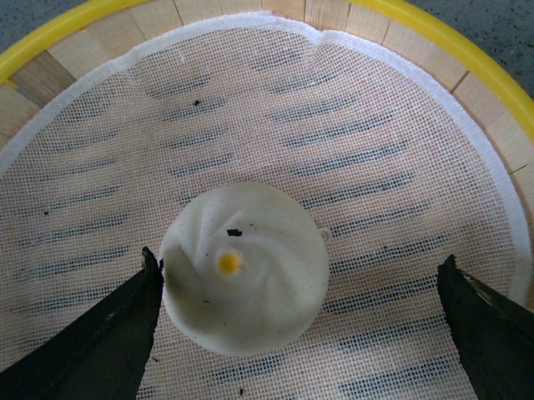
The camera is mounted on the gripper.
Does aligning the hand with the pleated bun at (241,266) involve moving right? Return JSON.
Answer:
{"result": false}
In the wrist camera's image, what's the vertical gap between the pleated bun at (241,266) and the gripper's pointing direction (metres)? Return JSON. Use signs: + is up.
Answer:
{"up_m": 0.010}
